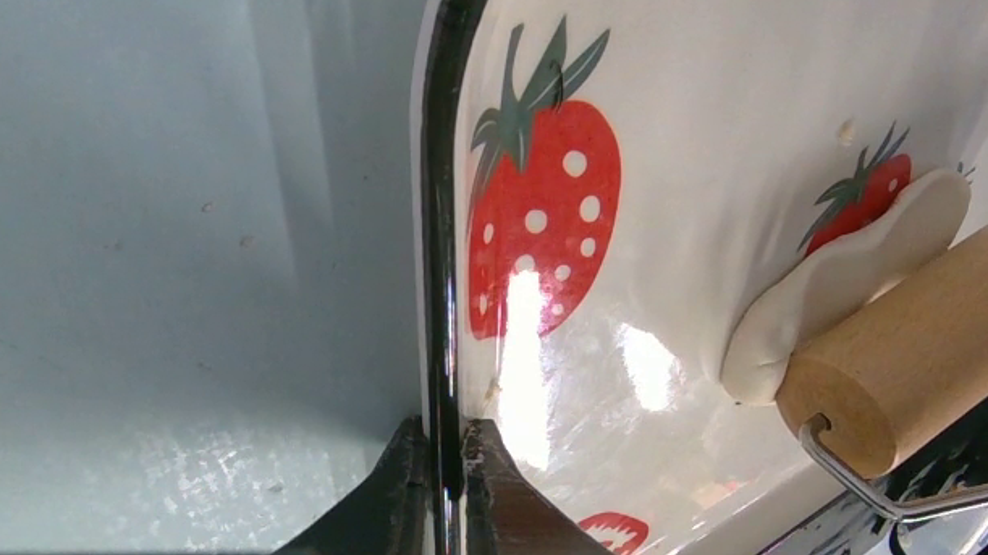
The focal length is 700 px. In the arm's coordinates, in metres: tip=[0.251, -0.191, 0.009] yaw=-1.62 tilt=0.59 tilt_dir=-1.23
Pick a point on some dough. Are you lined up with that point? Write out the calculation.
Dough: pixel (841, 282)
Where the gripper would land: (440, 425)
Error right in the image ≈ 0.130 m
Error up in the image ≈ -0.003 m
Image right, in the arm's axes = (cos(yaw), sin(yaw)) = (cos(-1.62), sin(-1.62)) = (-0.049, -0.999)
Image up, in the arm's axes = (-sin(yaw), cos(yaw)) = (0.999, -0.049)
Move = error right × image right + error up × image up = 0.130 × (-0.049, -0.999) + (-0.003) × (0.999, -0.049) = (-0.009, -0.130) m
Goal = tip + move = (0.251, -0.191) + (-0.009, -0.130) = (0.242, -0.321) m
Length of the move = √((-0.009)² + (-0.130)²) = 0.130 m
Lined up (within 0.02 m)? 0.130 ≥ 0.02, so no
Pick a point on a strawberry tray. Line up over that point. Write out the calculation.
Strawberry tray: pixel (434, 249)
Where the gripper would land: (440, 425)
Error right in the image ≈ -0.007 m
Error up in the image ≈ 0.051 m
Image right, in the arm's axes = (cos(yaw), sin(yaw)) = (cos(-1.62), sin(-1.62)) = (-0.049, -0.999)
Image up, in the arm's axes = (-sin(yaw), cos(yaw)) = (0.999, -0.049)
Move = error right × image right + error up × image up = -0.007 × (-0.049, -0.999) + 0.051 × (0.999, -0.049) = (0.051, 0.004) m
Goal = tip + move = (0.251, -0.191) + (0.051, 0.004) = (0.302, -0.187) m
Length of the move = √(0.051² + 0.004²) = 0.051 m
Lined up to begin with (within 0.02 m)? 0.051 ≥ 0.02, so no
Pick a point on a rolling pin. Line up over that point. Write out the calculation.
Rolling pin: pixel (938, 345)
Where the gripper would land: (440, 425)
Error right in the image ≈ 0.135 m
Error up in the image ≈ -0.009 m, ignoring height (the point only appears above the landing spot because of the viewpoint)
Image right, in the arm's axes = (cos(yaw), sin(yaw)) = (cos(-1.62), sin(-1.62)) = (-0.049, -0.999)
Image up, in the arm's axes = (-sin(yaw), cos(yaw)) = (0.999, -0.049)
Move = error right × image right + error up × image up = 0.135 × (-0.049, -0.999) + (-0.009) × (0.999, -0.049) = (-0.016, -0.134) m
Goal = tip + move = (0.251, -0.191) + (-0.016, -0.134) = (0.235, -0.325) m
Length of the move = √((-0.016)² + (-0.134)²) = 0.135 m
Lined up to begin with (within 0.02 m)? 0.135 ≥ 0.02, so no
